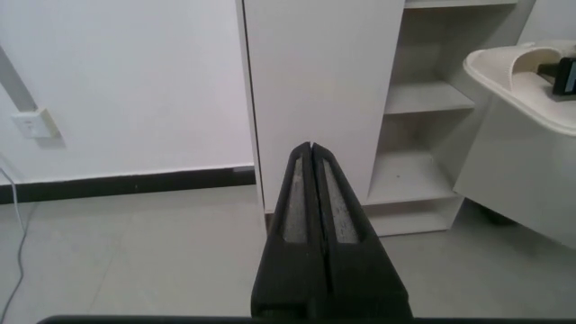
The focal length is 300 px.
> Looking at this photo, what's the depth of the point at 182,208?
62.6 centimetres
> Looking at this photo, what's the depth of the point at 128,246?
56.2 centimetres
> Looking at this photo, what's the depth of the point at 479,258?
54.7 centimetres
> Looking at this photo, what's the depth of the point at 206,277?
51.5 centimetres
